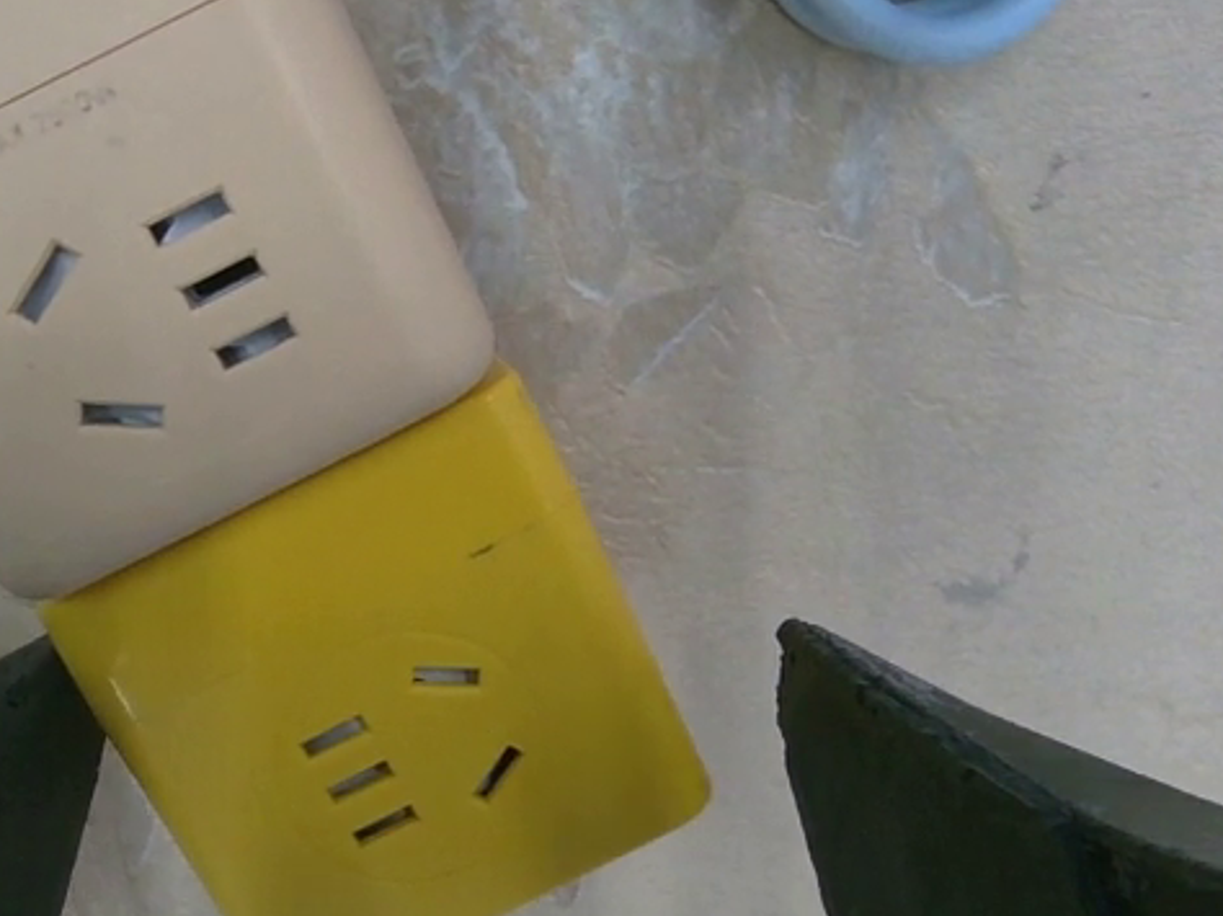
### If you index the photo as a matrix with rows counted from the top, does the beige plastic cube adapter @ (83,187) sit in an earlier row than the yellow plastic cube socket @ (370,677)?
yes

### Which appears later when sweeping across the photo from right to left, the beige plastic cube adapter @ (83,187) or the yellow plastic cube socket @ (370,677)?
the beige plastic cube adapter

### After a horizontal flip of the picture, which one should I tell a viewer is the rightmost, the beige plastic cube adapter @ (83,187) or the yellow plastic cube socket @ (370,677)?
the beige plastic cube adapter

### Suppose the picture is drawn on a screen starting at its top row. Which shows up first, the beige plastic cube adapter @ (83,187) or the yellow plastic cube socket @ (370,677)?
the beige plastic cube adapter

